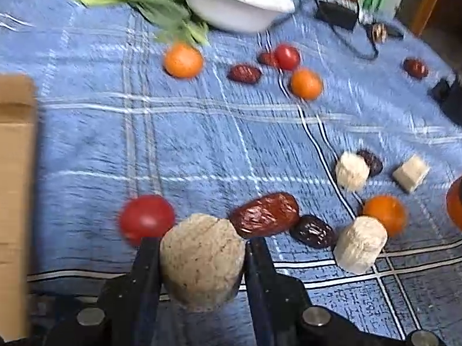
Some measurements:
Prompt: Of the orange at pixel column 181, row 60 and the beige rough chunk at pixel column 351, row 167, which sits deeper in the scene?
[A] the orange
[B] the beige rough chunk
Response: A

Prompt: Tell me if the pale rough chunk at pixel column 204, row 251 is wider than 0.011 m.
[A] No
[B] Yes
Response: B

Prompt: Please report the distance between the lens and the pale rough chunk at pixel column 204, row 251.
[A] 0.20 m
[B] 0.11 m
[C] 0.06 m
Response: B

